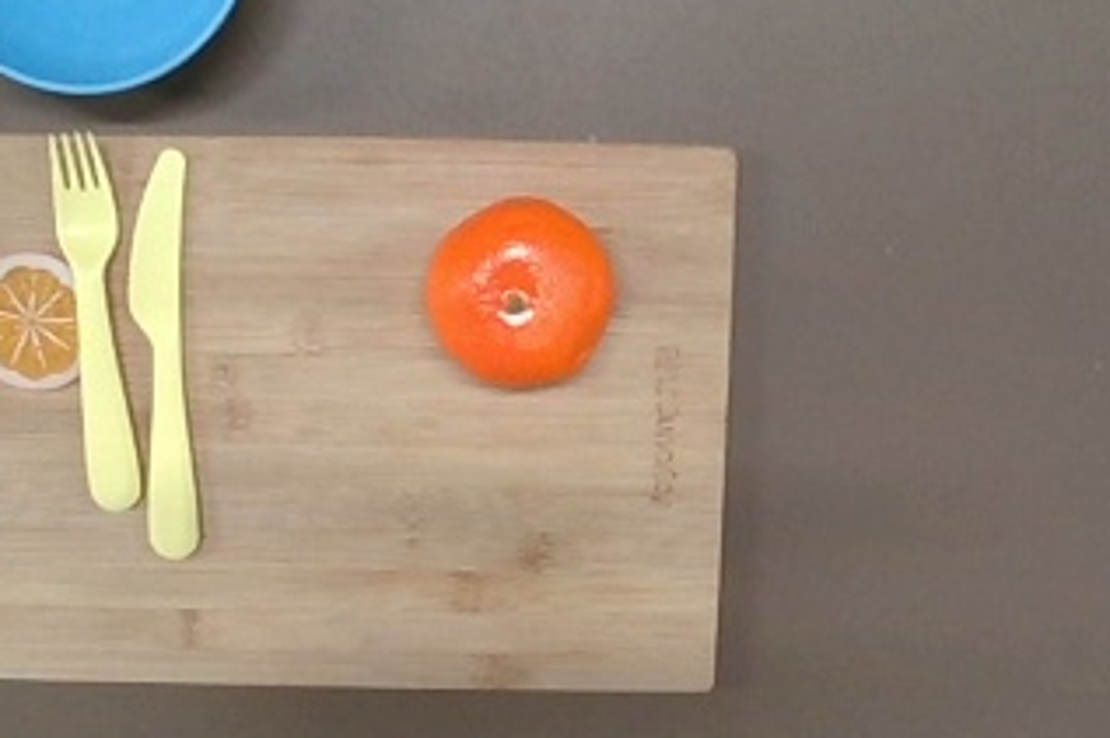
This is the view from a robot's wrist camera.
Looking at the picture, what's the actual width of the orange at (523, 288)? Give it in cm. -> around 7.3 cm
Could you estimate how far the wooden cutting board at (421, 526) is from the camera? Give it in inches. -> around 23.1 in
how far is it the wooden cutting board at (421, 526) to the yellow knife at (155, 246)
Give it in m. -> around 0.162 m
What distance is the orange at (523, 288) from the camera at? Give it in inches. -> around 20.3 in
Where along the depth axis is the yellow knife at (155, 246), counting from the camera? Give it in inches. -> around 22.2 in
